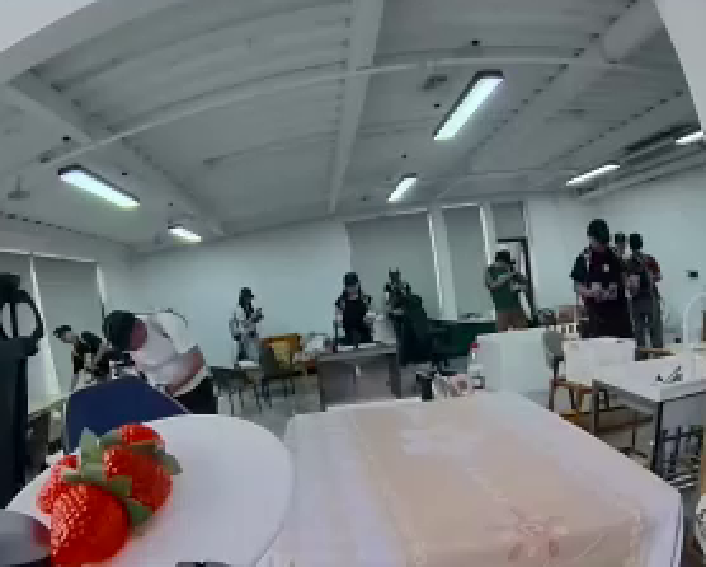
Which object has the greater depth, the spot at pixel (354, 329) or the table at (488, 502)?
The spot at pixel (354, 329).
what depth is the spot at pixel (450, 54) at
2.87 metres.
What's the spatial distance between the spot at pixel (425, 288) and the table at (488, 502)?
5.24 metres.
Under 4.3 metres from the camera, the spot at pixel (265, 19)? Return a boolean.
True
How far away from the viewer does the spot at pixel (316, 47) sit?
2.54 metres.
